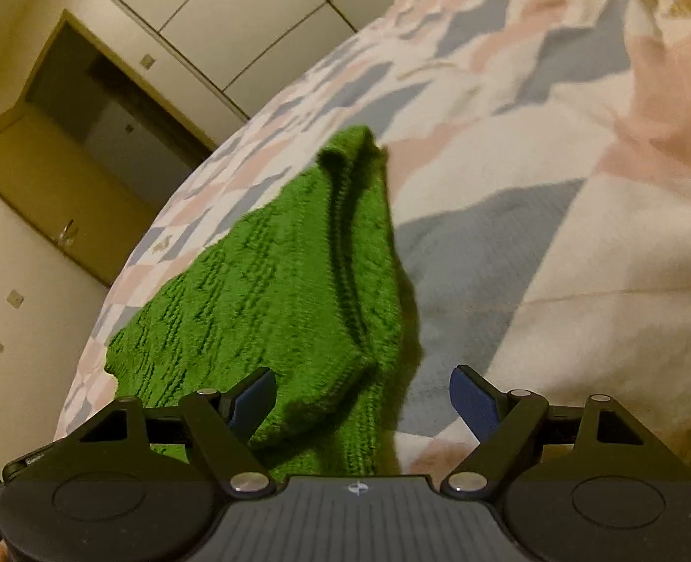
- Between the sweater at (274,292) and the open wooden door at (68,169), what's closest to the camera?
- The sweater is nearer the lens.
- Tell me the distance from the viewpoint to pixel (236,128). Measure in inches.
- Looks like 86.7 inches.
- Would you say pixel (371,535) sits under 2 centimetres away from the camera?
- no
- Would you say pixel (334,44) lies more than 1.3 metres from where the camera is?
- yes
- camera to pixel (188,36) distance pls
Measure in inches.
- Somewhere near 69.1 inches.
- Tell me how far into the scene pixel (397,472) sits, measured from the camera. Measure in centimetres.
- It's roughly 14.1 centimetres from the lens.
